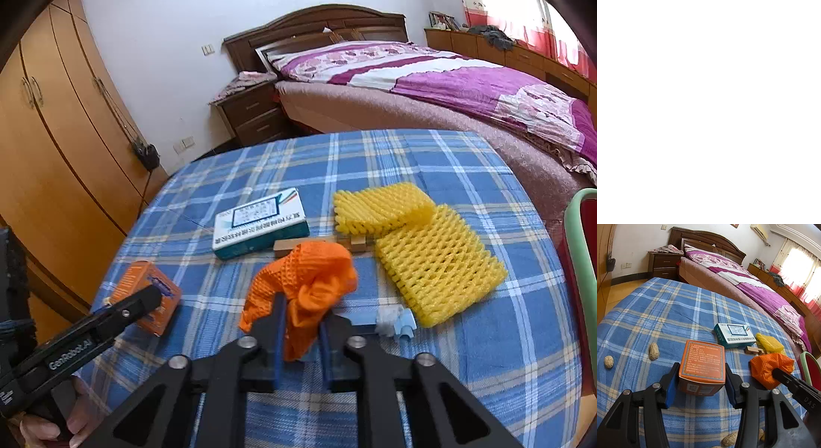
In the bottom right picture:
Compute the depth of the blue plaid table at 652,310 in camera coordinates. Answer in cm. ~19.6 cm
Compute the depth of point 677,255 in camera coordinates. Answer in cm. ~116.3 cm
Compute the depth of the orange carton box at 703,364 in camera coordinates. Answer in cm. ~10.0 cm
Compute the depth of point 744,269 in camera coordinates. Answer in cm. ~208.7 cm
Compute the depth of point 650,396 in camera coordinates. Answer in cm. ~5.8 cm
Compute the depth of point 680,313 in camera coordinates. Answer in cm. ~22.0 cm
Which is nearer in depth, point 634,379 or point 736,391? point 736,391
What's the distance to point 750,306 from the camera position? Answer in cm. ~78.0 cm
